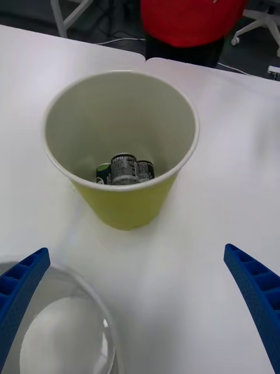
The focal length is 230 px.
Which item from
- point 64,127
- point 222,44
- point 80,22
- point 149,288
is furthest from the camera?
point 80,22

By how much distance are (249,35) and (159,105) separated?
219.0 cm

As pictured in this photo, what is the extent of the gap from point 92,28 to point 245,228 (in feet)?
7.67

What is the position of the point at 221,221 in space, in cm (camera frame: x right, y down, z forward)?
(17.0, 7.0, 47.4)

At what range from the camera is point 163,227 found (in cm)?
46.8

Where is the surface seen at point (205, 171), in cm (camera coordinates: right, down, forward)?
(15.2, -3.7, 52.9)

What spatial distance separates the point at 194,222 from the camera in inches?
18.65

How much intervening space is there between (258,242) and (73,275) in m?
0.38

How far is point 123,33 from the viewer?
2059 millimetres

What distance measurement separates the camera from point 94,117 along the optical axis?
0.40 m

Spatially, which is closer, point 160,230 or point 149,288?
point 149,288

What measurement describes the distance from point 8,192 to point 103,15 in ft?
7.83

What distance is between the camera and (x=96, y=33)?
2065mm

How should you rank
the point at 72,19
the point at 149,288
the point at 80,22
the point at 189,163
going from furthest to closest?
the point at 80,22, the point at 72,19, the point at 189,163, the point at 149,288

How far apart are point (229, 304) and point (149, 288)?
14.5 centimetres

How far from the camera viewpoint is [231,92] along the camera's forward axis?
654 mm

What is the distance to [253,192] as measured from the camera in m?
0.51

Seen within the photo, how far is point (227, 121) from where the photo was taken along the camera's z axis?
602mm

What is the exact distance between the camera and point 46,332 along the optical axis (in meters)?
0.39

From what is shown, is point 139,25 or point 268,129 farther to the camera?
point 139,25

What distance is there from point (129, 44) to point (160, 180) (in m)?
2.12

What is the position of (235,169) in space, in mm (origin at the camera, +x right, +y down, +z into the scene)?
(223, -44, 534)

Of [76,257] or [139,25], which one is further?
[139,25]
